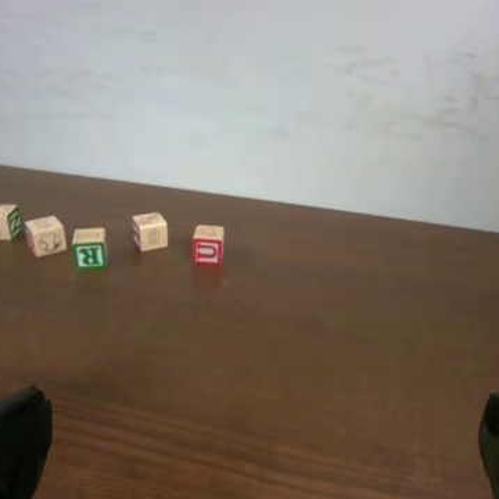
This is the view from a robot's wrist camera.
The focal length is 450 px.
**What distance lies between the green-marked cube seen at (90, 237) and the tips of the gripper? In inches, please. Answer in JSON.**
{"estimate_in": 15.4}

